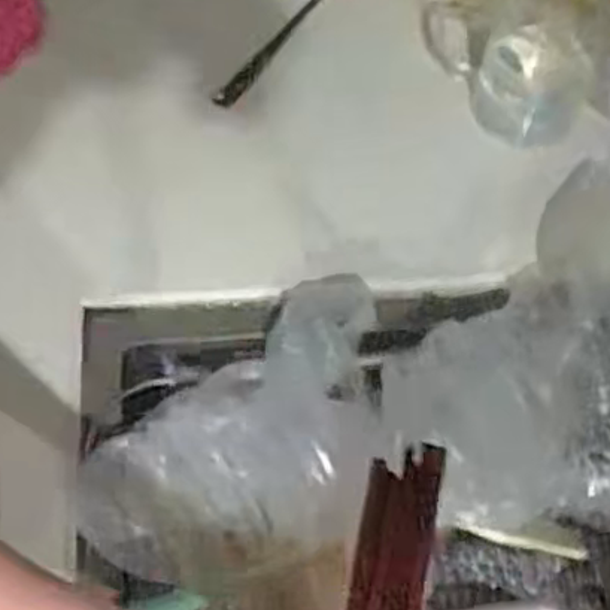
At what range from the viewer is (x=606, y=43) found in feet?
2.052

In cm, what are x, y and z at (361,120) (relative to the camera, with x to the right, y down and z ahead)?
(4.2, -13.7, 68.8)

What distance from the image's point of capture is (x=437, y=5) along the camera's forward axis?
69.2 cm

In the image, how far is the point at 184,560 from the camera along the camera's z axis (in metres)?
0.537

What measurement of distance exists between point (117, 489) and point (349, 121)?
322mm

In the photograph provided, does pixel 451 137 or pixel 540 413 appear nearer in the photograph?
pixel 540 413

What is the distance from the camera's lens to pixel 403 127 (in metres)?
0.677

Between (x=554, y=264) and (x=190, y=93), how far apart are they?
29.9 centimetres

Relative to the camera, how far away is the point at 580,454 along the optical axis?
518 mm

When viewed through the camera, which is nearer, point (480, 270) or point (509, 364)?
point (509, 364)

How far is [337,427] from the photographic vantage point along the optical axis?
1.814 ft

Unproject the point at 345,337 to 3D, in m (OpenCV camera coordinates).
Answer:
(0.025, 0.021, 0.584)

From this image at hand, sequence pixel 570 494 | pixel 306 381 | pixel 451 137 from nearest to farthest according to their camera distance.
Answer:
pixel 570 494 < pixel 306 381 < pixel 451 137

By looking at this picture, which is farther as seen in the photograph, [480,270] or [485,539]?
[480,270]

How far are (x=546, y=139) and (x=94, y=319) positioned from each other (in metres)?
0.335

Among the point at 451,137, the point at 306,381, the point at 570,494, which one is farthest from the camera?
the point at 451,137

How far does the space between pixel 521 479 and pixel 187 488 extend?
7.44 inches

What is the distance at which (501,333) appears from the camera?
1.792 feet

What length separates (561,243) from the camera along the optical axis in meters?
0.623

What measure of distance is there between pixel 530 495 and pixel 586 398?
0.064 m

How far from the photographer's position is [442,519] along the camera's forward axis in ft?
1.650

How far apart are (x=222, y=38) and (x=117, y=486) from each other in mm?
422

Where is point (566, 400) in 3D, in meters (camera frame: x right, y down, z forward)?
(0.146, 0.054, 0.522)
